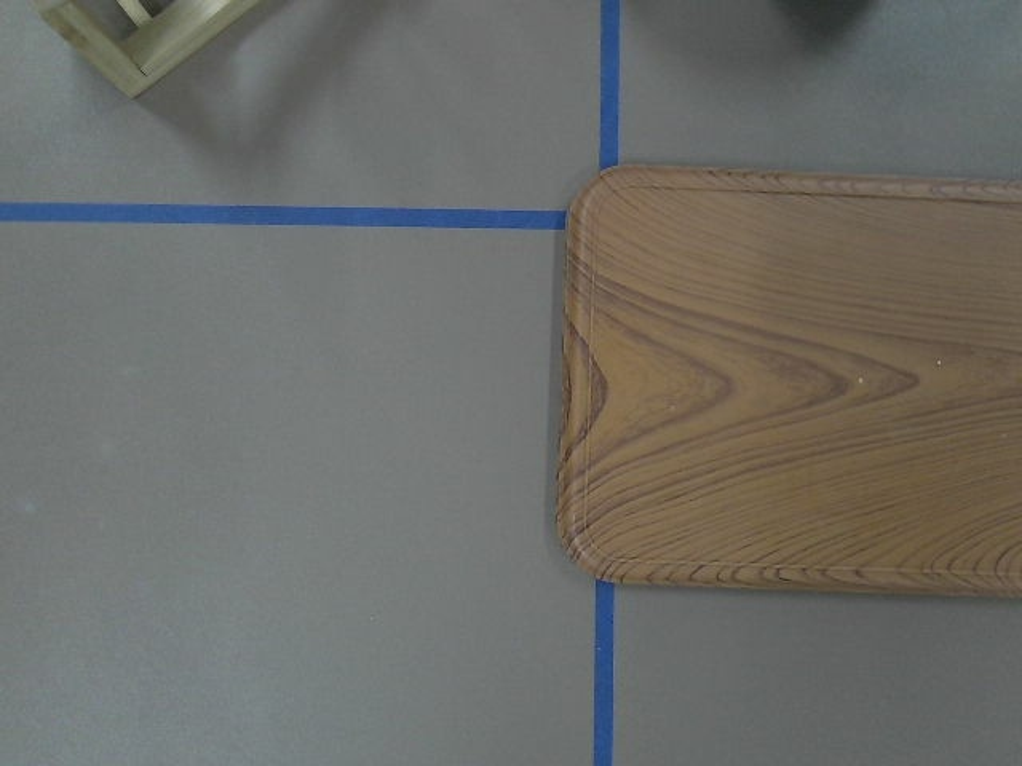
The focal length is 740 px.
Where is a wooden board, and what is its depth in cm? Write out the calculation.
Pixel: (792, 347)
Edge pixels: (788, 588), (802, 175)
Apparent span = sqrt((802 - 788)**2 + (588 - 175)**2) = 413 px
Actual span ~ 21.4 cm
Depth = focal length * actual span / apparent span = 740 * 21.4 / 413 = 38.3 cm
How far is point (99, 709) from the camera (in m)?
0.39
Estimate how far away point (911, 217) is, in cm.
38.5
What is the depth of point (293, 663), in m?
0.39
